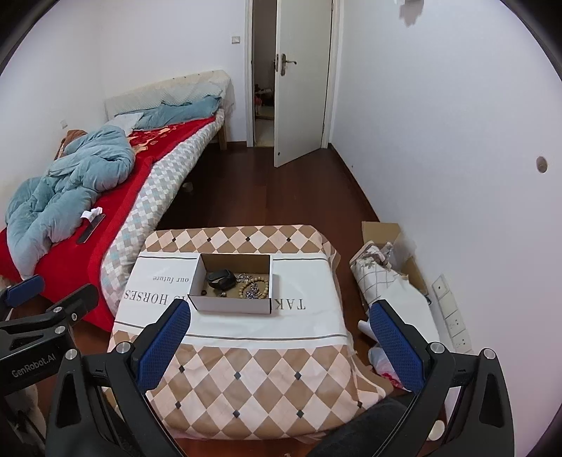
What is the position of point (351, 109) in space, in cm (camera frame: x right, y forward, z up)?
(64.1, 161.6, 115.2)

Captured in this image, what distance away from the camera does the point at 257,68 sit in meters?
3.57

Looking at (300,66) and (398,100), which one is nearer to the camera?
(398,100)

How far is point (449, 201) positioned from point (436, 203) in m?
0.08

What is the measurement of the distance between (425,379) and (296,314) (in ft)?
1.47

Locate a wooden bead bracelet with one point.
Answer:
(255, 285)

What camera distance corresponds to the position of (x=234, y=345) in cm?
42.2

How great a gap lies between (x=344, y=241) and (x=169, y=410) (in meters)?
1.25

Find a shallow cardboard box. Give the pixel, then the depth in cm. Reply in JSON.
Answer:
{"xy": [232, 305], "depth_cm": 45.1}

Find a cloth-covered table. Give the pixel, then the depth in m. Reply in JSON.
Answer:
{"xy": [253, 380], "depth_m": 0.369}

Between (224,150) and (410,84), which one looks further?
(224,150)

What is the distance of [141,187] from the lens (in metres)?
0.82

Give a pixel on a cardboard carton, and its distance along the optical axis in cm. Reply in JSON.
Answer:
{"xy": [380, 232], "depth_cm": 102.1}

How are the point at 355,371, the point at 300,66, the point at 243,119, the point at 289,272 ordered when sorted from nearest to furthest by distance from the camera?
the point at 355,371 → the point at 289,272 → the point at 300,66 → the point at 243,119

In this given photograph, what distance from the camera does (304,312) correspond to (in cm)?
48.7

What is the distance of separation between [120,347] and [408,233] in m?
1.20

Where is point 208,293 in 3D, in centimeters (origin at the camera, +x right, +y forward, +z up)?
(-17.8, 51.2, -13.8)

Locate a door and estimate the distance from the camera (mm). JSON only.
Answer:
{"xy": [302, 81], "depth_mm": 1581}

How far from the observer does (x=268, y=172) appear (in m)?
1.91

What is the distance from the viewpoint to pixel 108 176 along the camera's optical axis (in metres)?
0.71

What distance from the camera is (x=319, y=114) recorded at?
6.708 feet

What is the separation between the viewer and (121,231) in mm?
623
